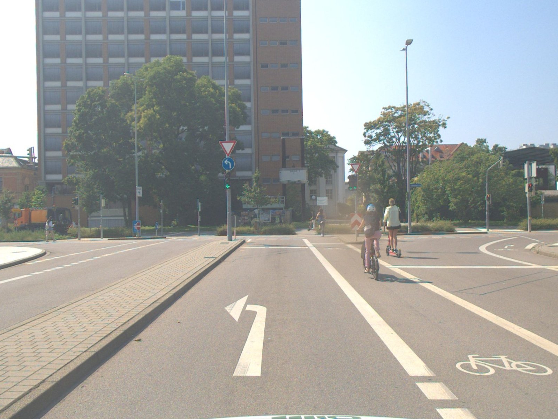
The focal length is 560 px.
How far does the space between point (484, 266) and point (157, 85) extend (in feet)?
180

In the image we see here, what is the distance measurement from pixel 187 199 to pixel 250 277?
52.6m

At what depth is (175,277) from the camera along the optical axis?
38.8 ft

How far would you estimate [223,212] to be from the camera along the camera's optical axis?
2844 inches

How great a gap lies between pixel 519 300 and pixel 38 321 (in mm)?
7636

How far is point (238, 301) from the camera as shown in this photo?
956 centimetres

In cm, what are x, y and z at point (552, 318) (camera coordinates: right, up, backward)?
(397, -151, -813)

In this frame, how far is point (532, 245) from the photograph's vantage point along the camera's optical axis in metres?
23.7

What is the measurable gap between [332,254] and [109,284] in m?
9.61

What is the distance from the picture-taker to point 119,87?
6967 cm

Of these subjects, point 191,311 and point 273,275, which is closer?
point 191,311

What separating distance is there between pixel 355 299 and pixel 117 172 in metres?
55.6

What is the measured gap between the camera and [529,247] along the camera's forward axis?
23.0m

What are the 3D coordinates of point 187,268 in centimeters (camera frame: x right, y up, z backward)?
(-224, -137, -1378)

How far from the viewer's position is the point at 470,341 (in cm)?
671

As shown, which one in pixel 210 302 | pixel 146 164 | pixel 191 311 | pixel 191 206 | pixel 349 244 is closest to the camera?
pixel 191 311

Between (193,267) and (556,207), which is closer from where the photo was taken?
(193,267)

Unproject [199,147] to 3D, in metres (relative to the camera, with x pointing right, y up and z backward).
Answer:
(-9.33, 6.95, -65.98)

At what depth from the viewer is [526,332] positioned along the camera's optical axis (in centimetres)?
722

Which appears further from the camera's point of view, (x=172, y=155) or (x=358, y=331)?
(x=172, y=155)

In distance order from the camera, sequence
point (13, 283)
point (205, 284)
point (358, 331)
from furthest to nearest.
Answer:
point (13, 283) → point (205, 284) → point (358, 331)

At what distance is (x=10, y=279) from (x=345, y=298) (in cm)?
882

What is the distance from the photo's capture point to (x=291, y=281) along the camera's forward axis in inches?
481
